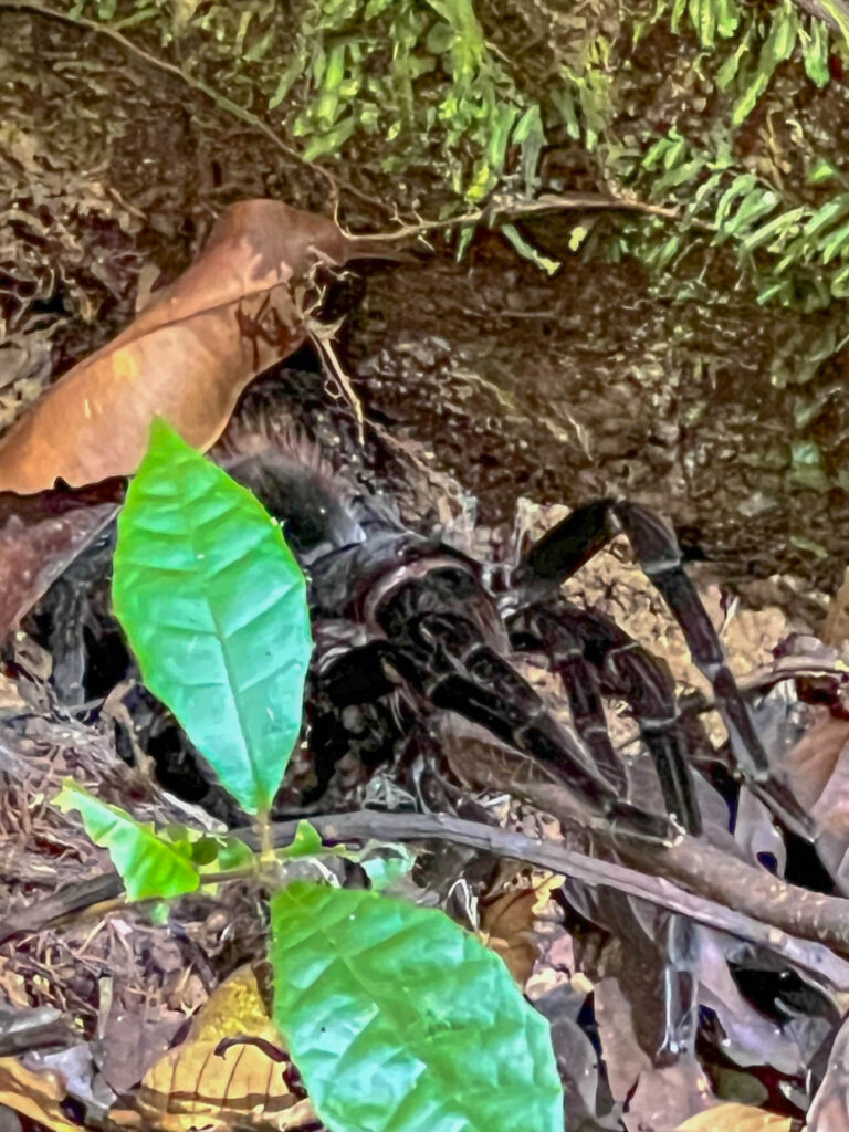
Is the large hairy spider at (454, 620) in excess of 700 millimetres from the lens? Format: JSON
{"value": false}

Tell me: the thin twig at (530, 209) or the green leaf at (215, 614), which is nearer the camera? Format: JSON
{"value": "green leaf"}

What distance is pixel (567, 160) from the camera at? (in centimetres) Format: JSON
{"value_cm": 39.1}

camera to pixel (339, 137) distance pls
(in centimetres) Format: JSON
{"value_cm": 39.6}

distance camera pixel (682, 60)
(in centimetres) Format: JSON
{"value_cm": 37.6}

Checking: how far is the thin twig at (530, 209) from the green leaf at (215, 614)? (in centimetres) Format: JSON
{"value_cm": 14.6}

